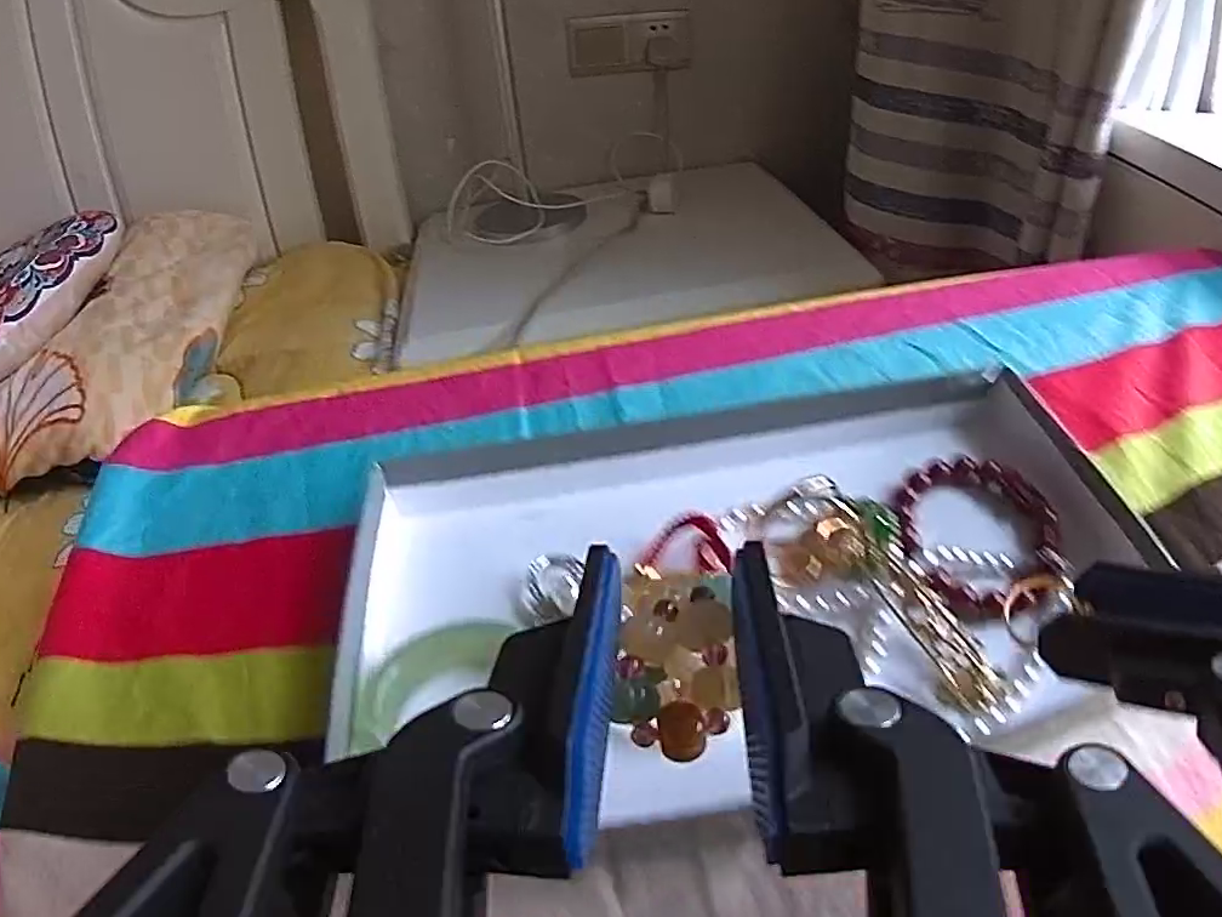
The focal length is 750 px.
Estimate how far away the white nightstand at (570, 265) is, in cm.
91.5
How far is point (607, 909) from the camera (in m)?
0.177
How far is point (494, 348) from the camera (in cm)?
70.7
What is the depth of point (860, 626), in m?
0.253
